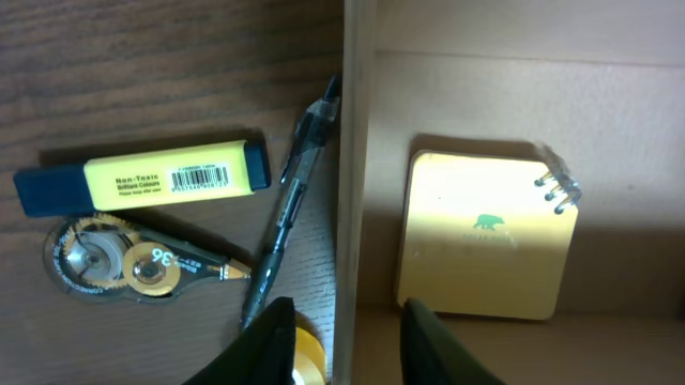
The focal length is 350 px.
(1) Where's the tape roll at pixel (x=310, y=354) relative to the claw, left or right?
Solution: Left, judging by the image.
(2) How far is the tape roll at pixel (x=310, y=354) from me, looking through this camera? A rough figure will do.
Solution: Around 18 cm.
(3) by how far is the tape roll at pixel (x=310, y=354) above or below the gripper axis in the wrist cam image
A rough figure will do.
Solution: Moving 8 cm down aligns it.
